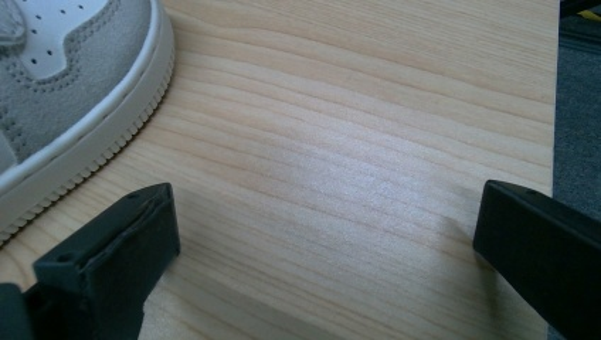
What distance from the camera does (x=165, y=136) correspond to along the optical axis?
0.118 m

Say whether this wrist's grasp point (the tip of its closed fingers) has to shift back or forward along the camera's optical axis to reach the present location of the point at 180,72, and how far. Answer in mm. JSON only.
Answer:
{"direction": "forward", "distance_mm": 20}

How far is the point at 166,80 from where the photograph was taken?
12.1cm

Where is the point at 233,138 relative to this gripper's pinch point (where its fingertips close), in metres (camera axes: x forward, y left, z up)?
(0.005, 0.034, 0.019)

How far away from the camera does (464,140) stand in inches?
4.53

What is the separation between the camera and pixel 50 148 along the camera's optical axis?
9.0 cm

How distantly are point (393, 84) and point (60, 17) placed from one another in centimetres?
11.6

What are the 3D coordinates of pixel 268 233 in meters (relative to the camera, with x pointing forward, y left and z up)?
(0.101, 0.010, -0.021)

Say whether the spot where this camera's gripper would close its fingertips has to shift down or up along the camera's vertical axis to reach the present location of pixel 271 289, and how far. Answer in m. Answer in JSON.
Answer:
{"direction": "down", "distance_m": 0.030}

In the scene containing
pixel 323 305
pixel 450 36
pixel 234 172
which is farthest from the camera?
pixel 450 36

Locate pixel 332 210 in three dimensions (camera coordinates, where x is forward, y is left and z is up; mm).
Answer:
(104, -11, -14)

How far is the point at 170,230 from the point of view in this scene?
0.078 meters

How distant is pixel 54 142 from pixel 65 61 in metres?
0.024

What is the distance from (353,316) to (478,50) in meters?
0.124

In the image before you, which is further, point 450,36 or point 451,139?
point 450,36

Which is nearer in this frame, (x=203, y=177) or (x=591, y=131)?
(x=203, y=177)

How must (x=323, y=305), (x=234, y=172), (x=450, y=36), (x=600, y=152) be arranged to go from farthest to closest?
(x=600, y=152) → (x=450, y=36) → (x=234, y=172) → (x=323, y=305)

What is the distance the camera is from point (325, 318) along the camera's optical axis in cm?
8.9

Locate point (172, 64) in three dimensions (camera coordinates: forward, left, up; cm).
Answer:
(12.5, 5.2, 4.3)

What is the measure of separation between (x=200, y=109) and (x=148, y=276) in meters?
0.073

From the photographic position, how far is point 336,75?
130mm

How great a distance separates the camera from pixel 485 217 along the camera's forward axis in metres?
0.080

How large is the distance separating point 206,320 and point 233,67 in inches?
3.90

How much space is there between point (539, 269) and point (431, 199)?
41mm

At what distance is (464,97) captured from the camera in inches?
4.89

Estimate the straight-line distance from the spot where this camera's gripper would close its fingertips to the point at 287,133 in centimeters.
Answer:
2.5
